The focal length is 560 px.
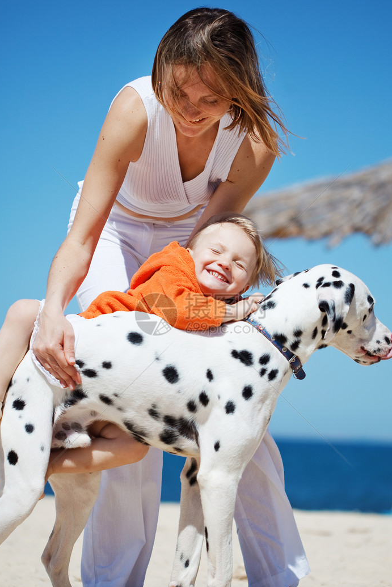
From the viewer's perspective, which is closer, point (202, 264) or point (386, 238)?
point (202, 264)

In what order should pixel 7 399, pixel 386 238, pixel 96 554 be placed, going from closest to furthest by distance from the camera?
pixel 7 399, pixel 96 554, pixel 386 238

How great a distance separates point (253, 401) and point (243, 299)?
53 cm

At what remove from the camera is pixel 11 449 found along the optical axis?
2395 millimetres

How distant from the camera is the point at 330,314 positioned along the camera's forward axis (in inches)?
101

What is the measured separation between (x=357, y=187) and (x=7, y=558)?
271 inches

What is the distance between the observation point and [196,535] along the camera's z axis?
2.61m

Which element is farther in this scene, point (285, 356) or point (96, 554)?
point (96, 554)

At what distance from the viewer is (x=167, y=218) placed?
10.6 ft

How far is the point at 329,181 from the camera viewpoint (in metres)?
9.29

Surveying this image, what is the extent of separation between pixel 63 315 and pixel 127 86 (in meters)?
1.25

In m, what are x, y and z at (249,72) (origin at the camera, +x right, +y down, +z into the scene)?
(0.25, -1.03, 2.66)

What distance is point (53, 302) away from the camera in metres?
2.50

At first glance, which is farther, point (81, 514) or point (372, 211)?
point (372, 211)

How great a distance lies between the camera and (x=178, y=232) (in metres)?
3.28

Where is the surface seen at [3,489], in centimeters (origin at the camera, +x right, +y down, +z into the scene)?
(-83, 85, 240)

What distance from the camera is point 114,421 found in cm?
253

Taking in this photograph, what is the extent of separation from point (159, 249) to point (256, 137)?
828 mm

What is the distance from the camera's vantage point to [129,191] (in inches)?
124

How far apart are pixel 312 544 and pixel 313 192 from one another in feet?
18.6

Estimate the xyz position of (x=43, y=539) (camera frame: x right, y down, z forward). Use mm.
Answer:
(-1412, 2288, 5123)

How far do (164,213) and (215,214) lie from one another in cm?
31

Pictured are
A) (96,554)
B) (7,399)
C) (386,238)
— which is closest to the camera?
(7,399)
